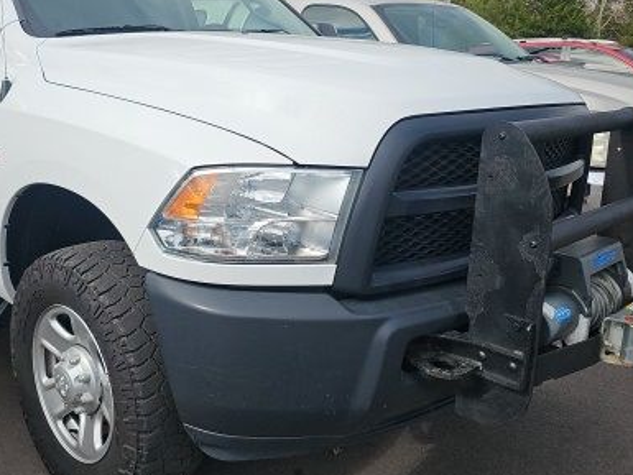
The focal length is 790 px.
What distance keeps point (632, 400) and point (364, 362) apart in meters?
2.22

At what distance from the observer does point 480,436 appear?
3342 mm

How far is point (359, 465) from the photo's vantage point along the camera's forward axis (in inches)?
120

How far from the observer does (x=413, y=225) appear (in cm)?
224

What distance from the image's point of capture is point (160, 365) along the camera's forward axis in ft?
7.29

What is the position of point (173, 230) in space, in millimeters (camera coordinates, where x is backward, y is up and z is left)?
(-2081, 17, 380)

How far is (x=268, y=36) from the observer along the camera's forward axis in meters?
3.21

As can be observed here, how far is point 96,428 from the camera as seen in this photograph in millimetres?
2506

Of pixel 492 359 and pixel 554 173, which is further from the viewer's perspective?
pixel 554 173

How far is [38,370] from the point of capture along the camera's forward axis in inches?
104

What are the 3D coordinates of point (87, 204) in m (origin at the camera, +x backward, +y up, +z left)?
(-2.59, 0.11, 0.76)

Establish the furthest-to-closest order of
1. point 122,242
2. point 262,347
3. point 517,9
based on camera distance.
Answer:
point 517,9, point 122,242, point 262,347

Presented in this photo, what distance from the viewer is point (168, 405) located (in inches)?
89.0

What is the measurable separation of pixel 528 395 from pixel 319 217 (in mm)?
733

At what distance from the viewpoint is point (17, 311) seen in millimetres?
2623

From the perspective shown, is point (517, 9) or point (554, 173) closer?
point (554, 173)

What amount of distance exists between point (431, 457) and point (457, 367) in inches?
42.6

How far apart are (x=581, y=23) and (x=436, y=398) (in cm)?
2809

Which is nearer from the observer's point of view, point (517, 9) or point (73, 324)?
point (73, 324)

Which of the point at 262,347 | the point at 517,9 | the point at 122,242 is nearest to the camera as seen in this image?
the point at 262,347

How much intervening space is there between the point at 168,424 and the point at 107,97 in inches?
39.2

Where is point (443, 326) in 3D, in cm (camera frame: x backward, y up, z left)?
(-217, -24, -34)

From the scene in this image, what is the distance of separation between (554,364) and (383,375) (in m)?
0.57
